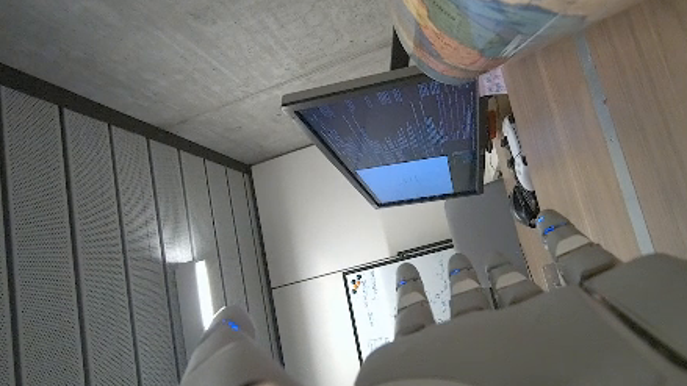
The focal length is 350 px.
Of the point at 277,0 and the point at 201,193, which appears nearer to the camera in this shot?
the point at 277,0

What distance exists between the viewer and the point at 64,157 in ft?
5.217

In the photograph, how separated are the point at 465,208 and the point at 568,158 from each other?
4.368ft

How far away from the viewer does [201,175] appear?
7.546ft

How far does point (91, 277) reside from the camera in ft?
5.016

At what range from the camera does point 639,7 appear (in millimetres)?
174

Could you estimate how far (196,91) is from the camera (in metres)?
1.839

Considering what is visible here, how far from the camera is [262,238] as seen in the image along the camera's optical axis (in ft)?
8.656

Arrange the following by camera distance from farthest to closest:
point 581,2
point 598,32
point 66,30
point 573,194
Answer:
1. point 66,30
2. point 573,194
3. point 598,32
4. point 581,2

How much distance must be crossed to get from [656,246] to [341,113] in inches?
22.09

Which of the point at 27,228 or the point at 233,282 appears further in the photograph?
the point at 233,282

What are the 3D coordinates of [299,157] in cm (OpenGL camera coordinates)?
(-30.4, 23.2, -263.7)

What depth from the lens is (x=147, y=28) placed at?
1428 millimetres

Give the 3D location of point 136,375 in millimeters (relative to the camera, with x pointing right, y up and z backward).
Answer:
(-874, -728, -1556)

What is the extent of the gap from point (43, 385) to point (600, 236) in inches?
66.11

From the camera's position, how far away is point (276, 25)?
1.503 meters

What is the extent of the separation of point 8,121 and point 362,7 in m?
1.356

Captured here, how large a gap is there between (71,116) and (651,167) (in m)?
2.005

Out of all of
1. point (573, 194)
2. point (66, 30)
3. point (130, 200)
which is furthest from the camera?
point (130, 200)

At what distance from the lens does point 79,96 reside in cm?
172.9

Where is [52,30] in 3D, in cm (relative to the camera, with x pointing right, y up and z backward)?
(-97.9, 50.1, -137.1)

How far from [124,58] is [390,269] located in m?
1.544
